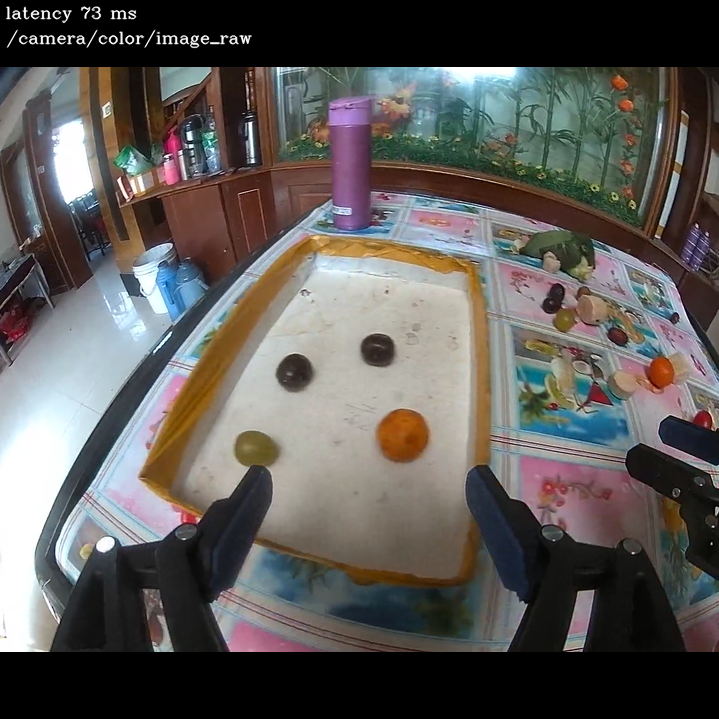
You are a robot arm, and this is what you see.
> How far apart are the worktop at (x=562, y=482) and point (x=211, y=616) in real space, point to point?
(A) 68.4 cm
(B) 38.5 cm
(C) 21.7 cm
C
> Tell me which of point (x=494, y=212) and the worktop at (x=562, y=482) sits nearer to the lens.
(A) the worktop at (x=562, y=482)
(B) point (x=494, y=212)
A
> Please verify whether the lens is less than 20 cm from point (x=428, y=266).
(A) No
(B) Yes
A
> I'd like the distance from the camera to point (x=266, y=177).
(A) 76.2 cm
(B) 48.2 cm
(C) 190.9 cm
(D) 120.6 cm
D
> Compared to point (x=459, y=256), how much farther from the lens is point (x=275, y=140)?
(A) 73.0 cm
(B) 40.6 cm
A
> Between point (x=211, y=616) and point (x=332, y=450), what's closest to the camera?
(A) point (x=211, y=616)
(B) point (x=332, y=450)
A
